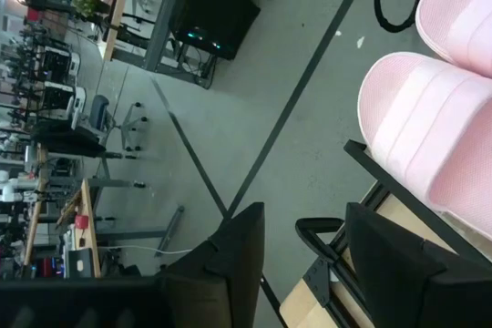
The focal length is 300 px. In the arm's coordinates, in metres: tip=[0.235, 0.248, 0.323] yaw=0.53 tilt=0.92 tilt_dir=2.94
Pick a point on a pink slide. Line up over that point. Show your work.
Pink slide: at (460, 149)
Going straight down, the gripper lands at: (443, 223)
Error right in the picture: about 0.024 m
Error up in the picture: about 0.047 m
Picture right, in the arm's axes = (cos(yaw), sin(yaw)) = (cos(0.53), sin(0.53)) = (0.863, 0.506)
Picture up, in the arm's axes = (-sin(yaw), cos(yaw)) = (-0.506, 0.863)
Move = error right * picture right + error up * picture up = 0.024 * (0.863, 0.506) + 0.047 * (-0.506, 0.863) = (-0.003, 0.053) m
Goal = tip + move = (0.235, 0.248) + (-0.003, 0.053) = (0.232, 0.301) m
Distance to move = sqrt((-0.003)^2 + 0.053^2) = 0.053 m
Lined up already (within 0.02 m)? 0.053 >= 0.02, so no
